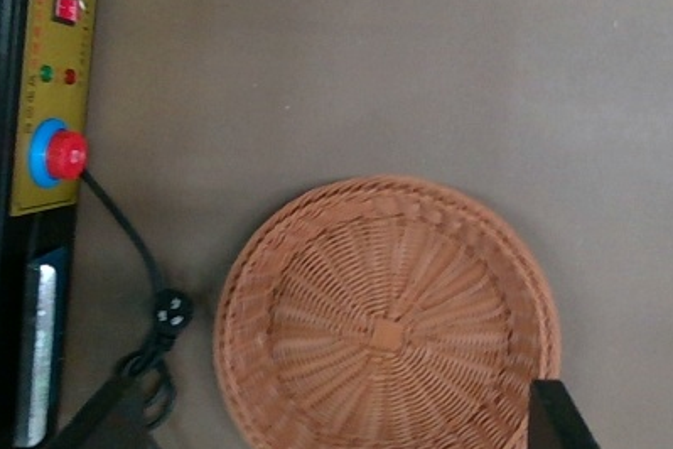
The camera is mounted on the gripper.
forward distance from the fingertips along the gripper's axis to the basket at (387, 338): 40.5 cm
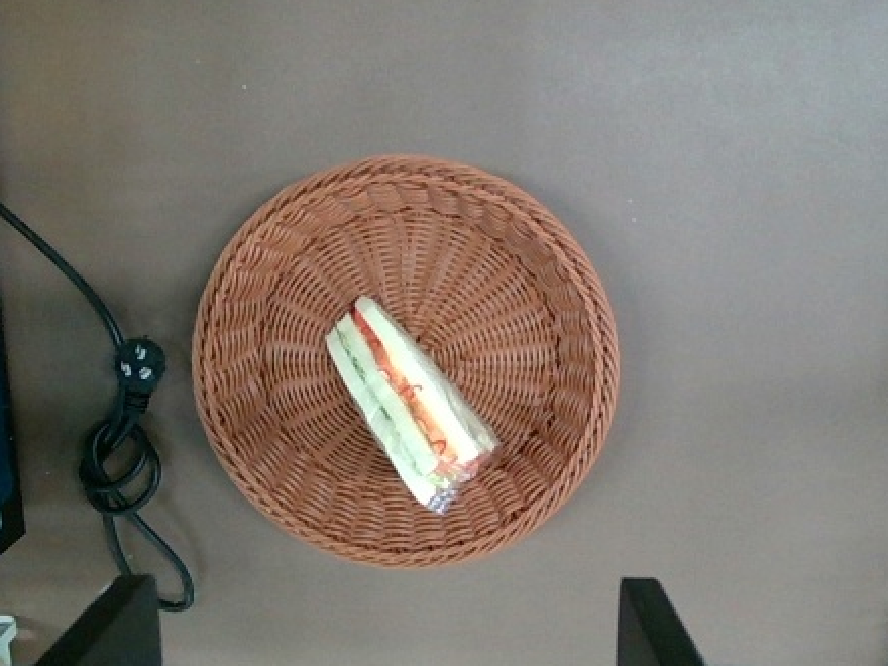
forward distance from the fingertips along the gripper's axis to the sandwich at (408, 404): 33.7 cm
